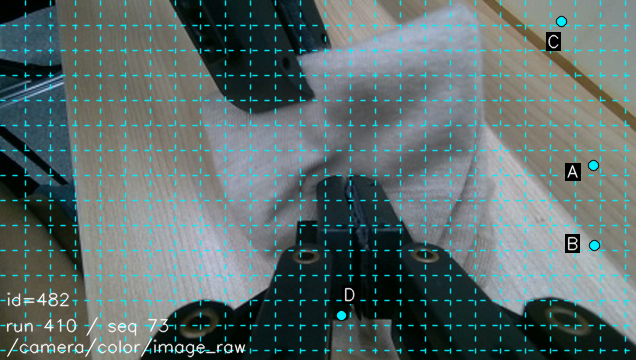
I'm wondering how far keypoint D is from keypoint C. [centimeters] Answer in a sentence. My estimate is 14.4 cm.
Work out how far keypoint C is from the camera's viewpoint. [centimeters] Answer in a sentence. Its depth is about 12.9 cm.
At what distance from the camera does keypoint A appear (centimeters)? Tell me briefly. Depth: 12.0 cm.
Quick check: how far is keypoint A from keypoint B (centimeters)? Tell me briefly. Estimated: 3.1 cm.
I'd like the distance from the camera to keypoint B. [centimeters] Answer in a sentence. The depth is 10.8 cm.
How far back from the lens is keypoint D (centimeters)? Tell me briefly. About 6.8 cm.
